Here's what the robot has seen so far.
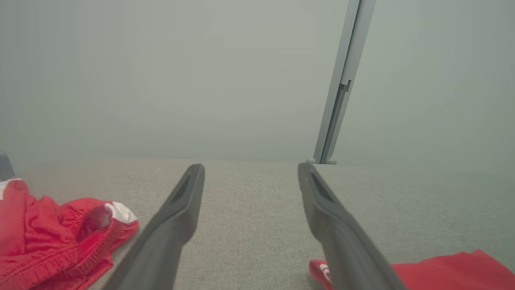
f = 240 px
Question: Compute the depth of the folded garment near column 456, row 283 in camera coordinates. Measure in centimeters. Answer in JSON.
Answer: {"estimate_cm": 20}

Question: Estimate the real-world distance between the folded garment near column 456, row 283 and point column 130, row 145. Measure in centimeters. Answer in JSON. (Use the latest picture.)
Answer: {"estimate_cm": 75}

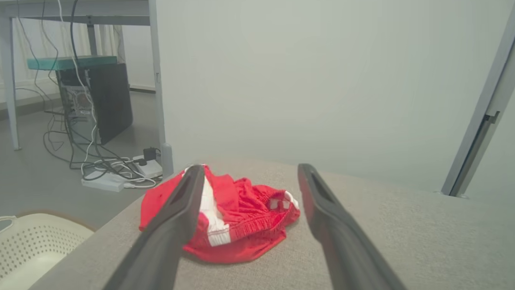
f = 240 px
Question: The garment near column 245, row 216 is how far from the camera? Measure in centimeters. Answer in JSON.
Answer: {"estimate_cm": 27}

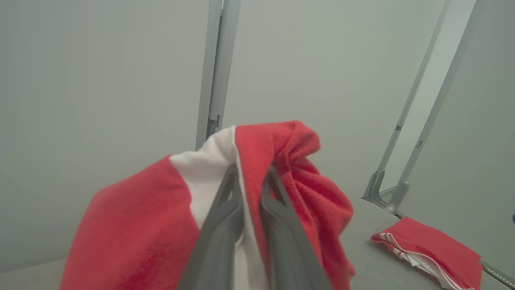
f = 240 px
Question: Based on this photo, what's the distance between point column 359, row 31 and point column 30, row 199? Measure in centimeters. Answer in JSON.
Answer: {"estimate_cm": 100}

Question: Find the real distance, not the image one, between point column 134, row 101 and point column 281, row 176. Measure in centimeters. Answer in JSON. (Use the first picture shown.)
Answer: {"estimate_cm": 48}

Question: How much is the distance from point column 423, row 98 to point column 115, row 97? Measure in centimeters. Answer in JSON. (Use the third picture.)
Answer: {"estimate_cm": 129}

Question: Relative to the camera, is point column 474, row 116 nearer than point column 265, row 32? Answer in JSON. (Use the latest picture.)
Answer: {"estimate": false}

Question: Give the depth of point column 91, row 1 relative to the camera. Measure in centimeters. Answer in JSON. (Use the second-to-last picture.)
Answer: {"estimate_cm": 85}

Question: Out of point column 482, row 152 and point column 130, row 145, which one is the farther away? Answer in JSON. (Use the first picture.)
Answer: {"estimate": "point column 482, row 152"}

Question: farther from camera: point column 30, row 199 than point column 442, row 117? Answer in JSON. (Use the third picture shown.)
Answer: {"estimate": false}

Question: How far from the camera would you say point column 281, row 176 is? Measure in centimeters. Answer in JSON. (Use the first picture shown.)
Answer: {"estimate_cm": 41}

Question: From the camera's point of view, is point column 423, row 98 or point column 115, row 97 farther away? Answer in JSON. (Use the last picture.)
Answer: {"estimate": "point column 423, row 98"}

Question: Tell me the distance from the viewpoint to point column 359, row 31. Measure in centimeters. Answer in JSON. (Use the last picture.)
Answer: {"estimate_cm": 79}

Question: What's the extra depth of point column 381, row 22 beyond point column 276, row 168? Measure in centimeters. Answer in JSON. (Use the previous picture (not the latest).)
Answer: {"estimate_cm": 11}

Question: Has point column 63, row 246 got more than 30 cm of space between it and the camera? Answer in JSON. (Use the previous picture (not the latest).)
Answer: {"estimate": true}

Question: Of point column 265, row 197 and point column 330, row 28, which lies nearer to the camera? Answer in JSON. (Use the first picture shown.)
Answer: {"estimate": "point column 265, row 197"}

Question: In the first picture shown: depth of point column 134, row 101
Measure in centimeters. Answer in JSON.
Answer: {"estimate_cm": 64}

